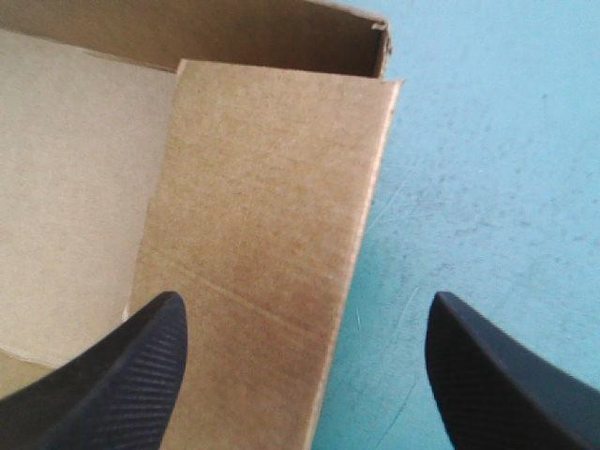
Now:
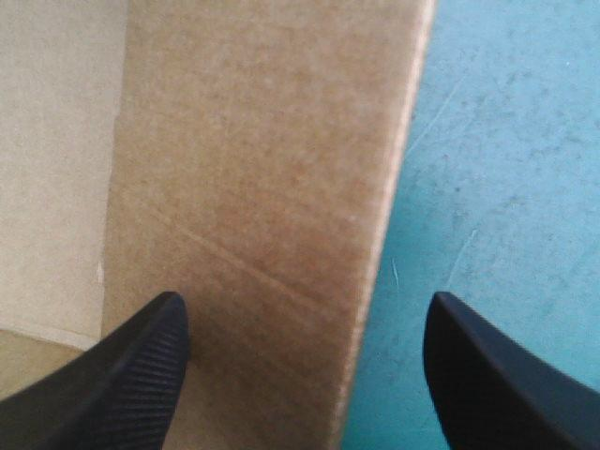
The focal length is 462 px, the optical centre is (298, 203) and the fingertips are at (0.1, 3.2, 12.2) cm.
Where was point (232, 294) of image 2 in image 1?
[243, 327]
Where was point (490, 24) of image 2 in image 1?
[427, 142]
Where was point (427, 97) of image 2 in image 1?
[383, 189]
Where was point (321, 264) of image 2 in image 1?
[309, 305]
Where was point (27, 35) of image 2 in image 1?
[79, 126]
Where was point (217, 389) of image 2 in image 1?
[229, 395]
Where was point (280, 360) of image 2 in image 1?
[278, 369]
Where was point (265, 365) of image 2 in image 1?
[267, 373]
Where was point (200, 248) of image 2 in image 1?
[219, 295]
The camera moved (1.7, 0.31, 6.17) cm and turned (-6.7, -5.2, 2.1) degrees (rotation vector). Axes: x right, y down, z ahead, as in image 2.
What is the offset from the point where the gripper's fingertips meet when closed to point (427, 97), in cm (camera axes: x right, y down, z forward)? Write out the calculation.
Same point in image 1: (383, 189)
Lens distortion: small
With the camera's turn undone = (383, 189) rotated by (6.7, 5.2, -2.1) degrees = (427, 130)
Shift in y = 130 - 97 = 33 px
Pixels from centre = 130 - 203 = -73 px
Depth = (focal length × move down - pixels from centre × move ahead) / shift = (462 × 0.31 - (-73) × 6.17) / 33 = (143.22 - (-450.41)) / 33 = 593.63 / 33 = 18.0 cm
Right of the camera = (x - centre x) × depth / focal length = (427 - 298) × 18.0 / 462 = 5.0 cm
Down from the camera = (y - centre y) × depth / focal length = (97 - 203) × 18.0 / 462 = -4.1 cm
From the fingertips = (right, down, depth) - fingertips = (5.0, -4.1, 18.0) - (0.1, 3.2, 12.2) = (4.9, -7.3, 5.8) cm
Is that point where the fingertips would close? no
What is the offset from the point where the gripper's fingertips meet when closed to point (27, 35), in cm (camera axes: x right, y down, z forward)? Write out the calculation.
Same point in image 1: (79, 126)
Lens distortion: small
With the camera's turn undone = (79, 126) rotated by (6.7, 5.2, -2.1) degrees = (120, 81)
Shift in x = 120 - 27 = 93 px
Pixels from centre = 120 - 298 = -178 px
Depth = (focal length × move right - pixels from centre × move ahead) / shift = (462 × 1.7 - (-178) × 6.17) / 93 = (785.4 - (-1098.26)) / 93 = 1883.66 / 93 = 20.3 cm
Right of the camera ≈ -11.8 cm
Down from the camera ≈ -7.3 cm
From the fingertips = (right, down, depth) - fingertips = (-11.8, -7.3, 20.3) - (0.1, 3.2, 12.2) = (-11.9, -10.5, 8.1) cm
Is that point where the fingertips would close? no
